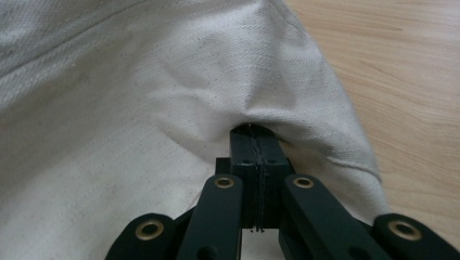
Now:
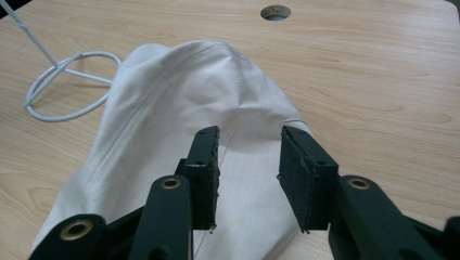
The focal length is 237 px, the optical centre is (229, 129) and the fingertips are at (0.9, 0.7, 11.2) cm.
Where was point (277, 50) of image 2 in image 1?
[312, 14]
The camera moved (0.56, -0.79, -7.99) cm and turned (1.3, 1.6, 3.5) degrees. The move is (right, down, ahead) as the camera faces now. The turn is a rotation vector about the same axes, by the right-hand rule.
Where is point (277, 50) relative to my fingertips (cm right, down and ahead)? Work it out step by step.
In image 1: (312, 14)
Lens distortion: small
With the camera's turn undone = (312, 14) rotated by (-1.3, -1.6, -3.5) degrees = (297, 17)
Parallax in y = 17 − 50 = -33 px
Pixels from centre = 17 − 129 = -112 px
Depth = (focal length × move down − pixels from centre × move ahead) ÷ parallax = (237 × (-0.79) − (-112) × (-7.99)) ÷ (-33) = (-187.23 − 894.88) ÷ (-33) = -1082.11 ÷ (-33) = 32.8 cm
Right of the camera = (x − centre x) × depth ÷ focal length = (277 − 229) × 32.8 ÷ 237 = 6.6 cm
Down from the camera = (y − centre y) × depth ÷ focal length = (50 − 129) × 32.8 ÷ 237 = -10.9 cm
From the fingertips = (right, down, depth) − fingertips = (6.6, -10.9, 32.8) − (0.9, 0.7, 11.2) = (5.7, -11.6, 21.6) cm
If I closed now, would that point be between the fingertips? no
